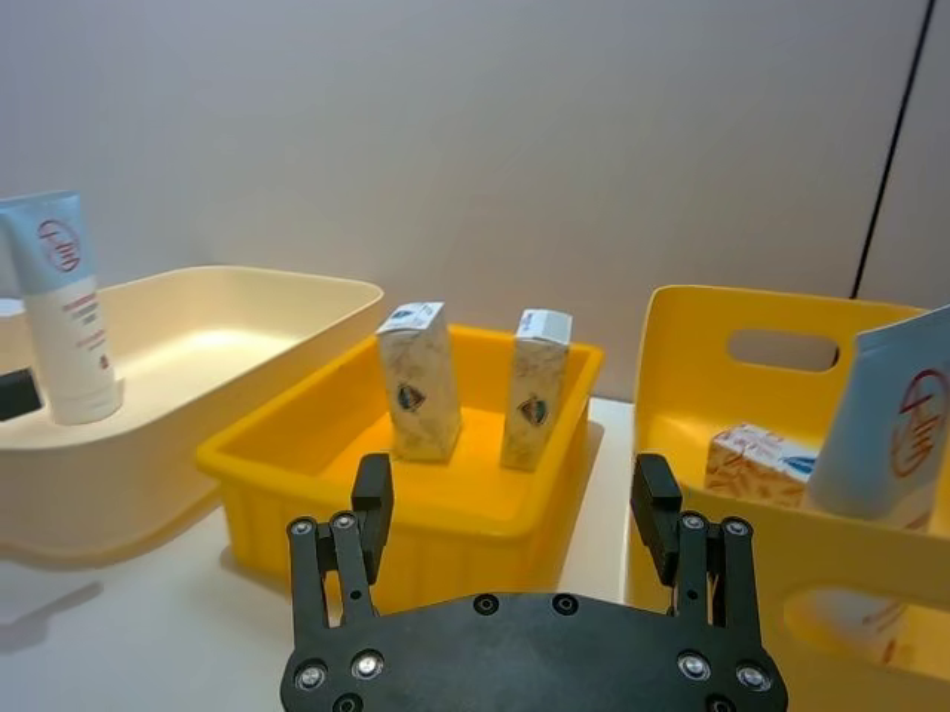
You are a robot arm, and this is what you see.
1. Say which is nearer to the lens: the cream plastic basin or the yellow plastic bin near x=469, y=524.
the yellow plastic bin
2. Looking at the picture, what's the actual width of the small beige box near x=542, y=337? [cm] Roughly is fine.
around 3 cm
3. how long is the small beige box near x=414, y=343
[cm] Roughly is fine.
around 11 cm
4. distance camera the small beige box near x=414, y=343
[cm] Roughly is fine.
around 38 cm
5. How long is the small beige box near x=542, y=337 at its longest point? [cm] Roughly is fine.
around 11 cm
